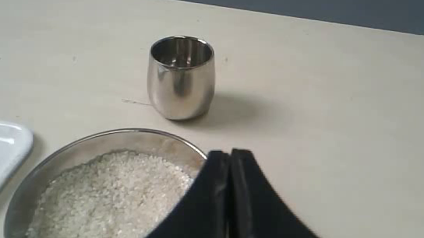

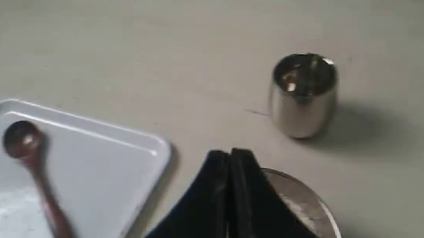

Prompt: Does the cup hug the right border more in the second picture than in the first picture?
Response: yes

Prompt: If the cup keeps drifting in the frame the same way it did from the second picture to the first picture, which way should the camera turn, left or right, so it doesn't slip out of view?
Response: left

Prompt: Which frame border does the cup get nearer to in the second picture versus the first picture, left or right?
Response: right

